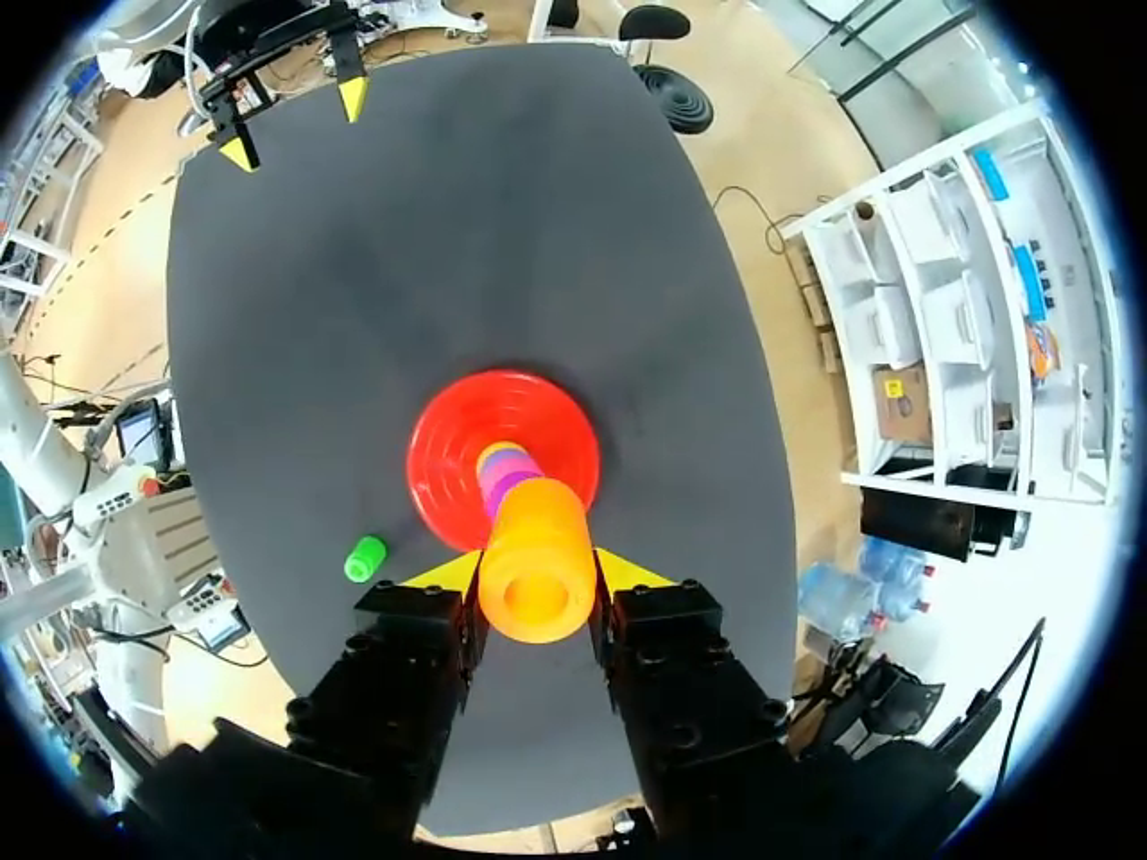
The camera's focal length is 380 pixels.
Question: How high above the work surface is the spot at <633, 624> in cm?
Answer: It's 27.2 cm up.

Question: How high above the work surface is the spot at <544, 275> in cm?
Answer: It's 0.0 cm up.

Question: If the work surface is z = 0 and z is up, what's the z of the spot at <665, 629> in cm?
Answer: Its height is 27.3 cm.

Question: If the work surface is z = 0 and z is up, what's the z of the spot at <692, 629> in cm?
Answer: It's 27.5 cm up.

